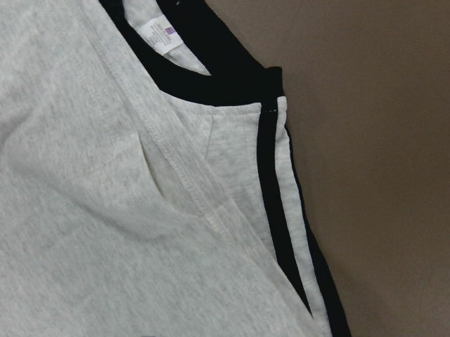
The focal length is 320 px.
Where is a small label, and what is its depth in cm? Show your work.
Pixel: (157, 31)
Edges: (149, 21), (170, 50)
Span in pixels = √((170 − 149)² + (50 − 21)²) = 36 px
Actual span ≈ 2.6 cm
Distance = focal length × actual span ÷ span in pixels = 320 × 2.6 ÷ 36 = 23.1 cm
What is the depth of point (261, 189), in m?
0.209
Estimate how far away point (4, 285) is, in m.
0.211
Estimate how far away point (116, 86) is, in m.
0.222
